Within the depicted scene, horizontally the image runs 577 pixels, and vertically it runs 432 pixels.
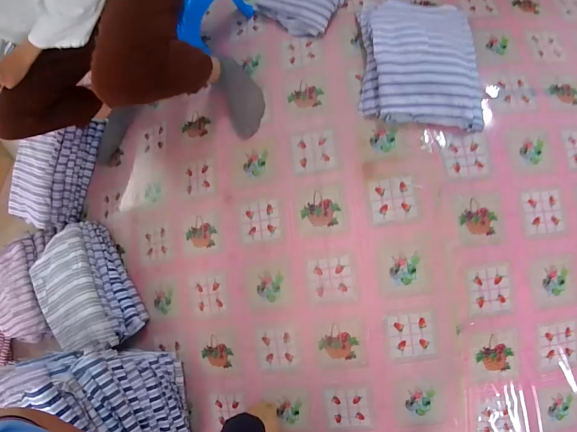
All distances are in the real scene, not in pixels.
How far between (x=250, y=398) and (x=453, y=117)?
782 mm

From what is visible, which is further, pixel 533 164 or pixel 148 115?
pixel 148 115

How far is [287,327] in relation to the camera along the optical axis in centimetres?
78.9

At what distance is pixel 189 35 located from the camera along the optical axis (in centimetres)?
79.7

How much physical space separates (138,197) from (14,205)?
0.46 meters

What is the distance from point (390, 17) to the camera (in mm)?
747

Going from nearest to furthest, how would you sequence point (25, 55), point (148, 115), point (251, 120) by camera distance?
point (25, 55)
point (251, 120)
point (148, 115)

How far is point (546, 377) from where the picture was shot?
596 millimetres

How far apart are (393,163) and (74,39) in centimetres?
73.1

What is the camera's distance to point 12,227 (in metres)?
1.25

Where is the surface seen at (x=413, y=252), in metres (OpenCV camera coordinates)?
(0.254, 0.072, 0.729)

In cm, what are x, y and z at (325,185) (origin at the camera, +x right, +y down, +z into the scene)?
(8.0, -6.7, 81.3)

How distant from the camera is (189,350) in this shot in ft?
2.79

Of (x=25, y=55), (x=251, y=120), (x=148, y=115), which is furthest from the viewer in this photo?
(x=148, y=115)

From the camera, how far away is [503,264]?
0.67 m

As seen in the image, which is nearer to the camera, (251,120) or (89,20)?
(89,20)

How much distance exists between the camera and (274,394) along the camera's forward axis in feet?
2.55

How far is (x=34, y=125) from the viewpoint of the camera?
73.0 centimetres

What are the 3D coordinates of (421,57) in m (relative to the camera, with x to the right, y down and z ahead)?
(0.268, -0.348, 0.708)

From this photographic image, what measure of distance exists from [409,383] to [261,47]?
0.91 meters

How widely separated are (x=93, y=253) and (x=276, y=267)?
497mm

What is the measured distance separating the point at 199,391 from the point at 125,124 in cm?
77.9
